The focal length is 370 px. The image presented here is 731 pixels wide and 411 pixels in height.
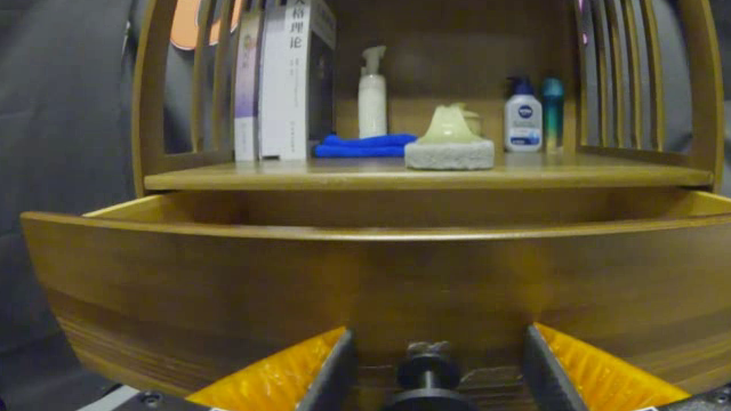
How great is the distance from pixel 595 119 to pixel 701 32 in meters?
0.311

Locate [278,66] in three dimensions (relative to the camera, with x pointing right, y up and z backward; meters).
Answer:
(-0.123, 0.204, -0.443)

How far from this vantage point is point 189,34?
0.943 metres

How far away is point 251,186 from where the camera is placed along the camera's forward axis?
11.21 inches

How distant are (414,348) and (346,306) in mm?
36

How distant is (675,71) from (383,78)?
81.1 cm

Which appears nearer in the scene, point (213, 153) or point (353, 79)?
point (213, 153)

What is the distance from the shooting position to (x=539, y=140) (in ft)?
1.748

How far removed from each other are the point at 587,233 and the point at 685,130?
0.952 meters

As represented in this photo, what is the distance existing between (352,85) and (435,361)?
0.557 m

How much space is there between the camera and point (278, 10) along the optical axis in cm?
42.7

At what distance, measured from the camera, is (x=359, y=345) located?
151 mm

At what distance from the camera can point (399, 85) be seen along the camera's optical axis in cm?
58.5

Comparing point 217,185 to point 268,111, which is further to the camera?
point 268,111

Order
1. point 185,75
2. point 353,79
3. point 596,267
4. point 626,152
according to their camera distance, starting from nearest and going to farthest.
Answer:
point 596,267 < point 626,152 < point 353,79 < point 185,75

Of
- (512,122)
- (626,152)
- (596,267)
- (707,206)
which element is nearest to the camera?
(596,267)

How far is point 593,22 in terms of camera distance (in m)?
0.414

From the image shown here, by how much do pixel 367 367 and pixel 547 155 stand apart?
0.440 metres

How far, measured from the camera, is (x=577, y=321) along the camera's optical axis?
13.4 centimetres

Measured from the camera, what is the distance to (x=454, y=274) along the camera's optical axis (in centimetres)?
13.7

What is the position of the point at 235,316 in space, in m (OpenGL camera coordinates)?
(-0.063, -0.059, -0.158)

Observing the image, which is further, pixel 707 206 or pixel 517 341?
pixel 707 206

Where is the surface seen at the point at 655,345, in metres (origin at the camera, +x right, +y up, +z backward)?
(0.141, -0.087, -0.130)
